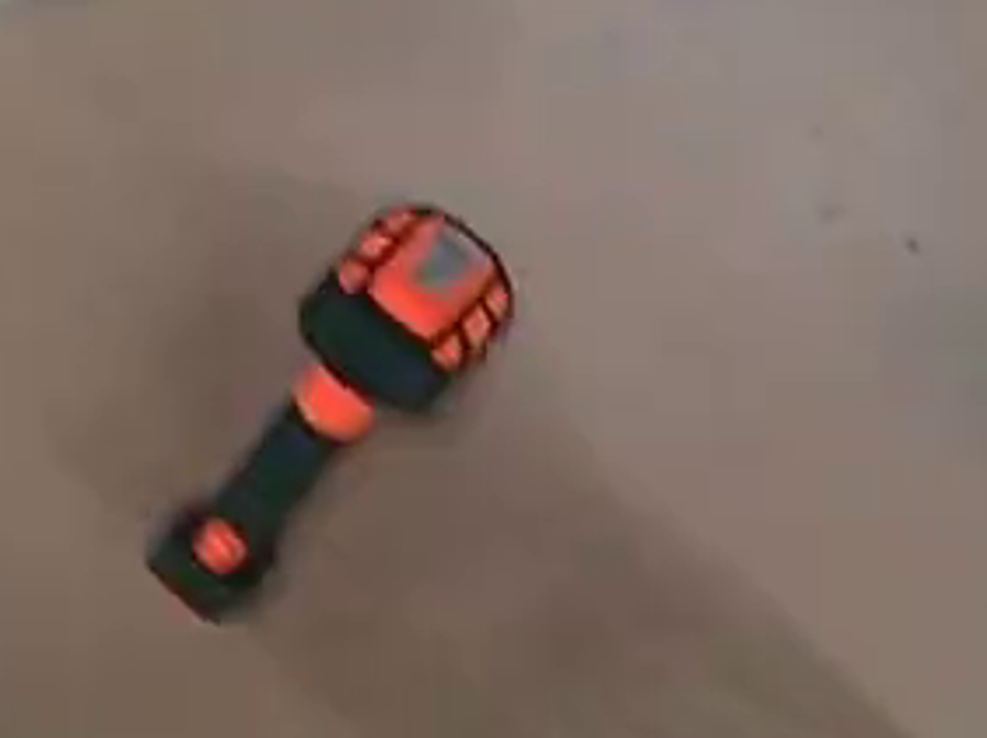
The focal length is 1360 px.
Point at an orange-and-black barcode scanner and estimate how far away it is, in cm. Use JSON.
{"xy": [411, 306], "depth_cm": 54.0}
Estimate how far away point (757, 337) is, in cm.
60.3
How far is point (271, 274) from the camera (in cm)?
62.4
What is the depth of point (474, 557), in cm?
63.3
